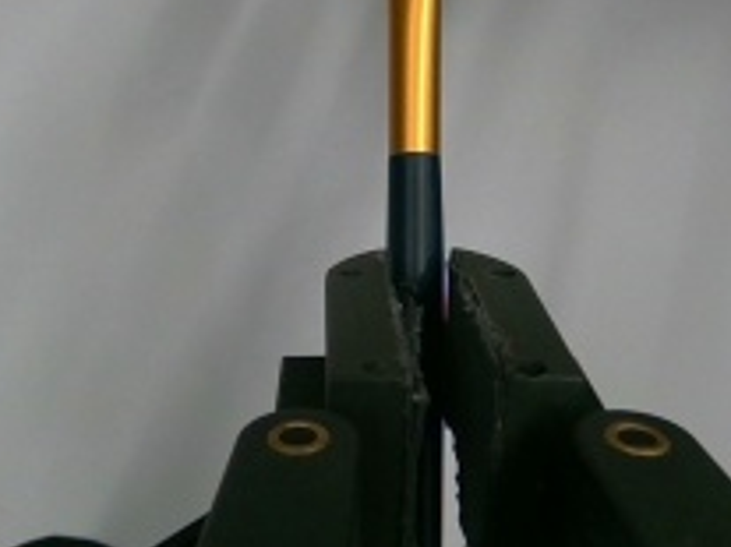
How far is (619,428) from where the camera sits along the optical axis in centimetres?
7.2

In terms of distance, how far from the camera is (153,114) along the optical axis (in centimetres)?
21.8

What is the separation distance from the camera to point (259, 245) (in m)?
0.20

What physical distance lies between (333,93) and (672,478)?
0.18 meters

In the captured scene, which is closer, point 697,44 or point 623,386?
point 623,386

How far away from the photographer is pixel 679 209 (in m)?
0.21

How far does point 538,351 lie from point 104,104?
0.18 metres

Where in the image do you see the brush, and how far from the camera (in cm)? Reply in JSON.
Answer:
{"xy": [414, 58], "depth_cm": 9.2}

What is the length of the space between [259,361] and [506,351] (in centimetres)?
12.3

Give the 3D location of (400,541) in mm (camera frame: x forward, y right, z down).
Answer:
(76, 3, 27)

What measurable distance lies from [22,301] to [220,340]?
0.172ft

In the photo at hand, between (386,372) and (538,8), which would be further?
(538,8)

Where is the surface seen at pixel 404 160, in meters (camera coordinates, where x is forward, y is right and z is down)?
(0.092, 0.005, -0.014)

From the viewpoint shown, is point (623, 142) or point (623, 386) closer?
point (623, 386)

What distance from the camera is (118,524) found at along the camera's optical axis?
0.18m

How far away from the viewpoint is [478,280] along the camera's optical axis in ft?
0.30

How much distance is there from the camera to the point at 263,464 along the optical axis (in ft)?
0.21

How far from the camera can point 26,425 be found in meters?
0.18
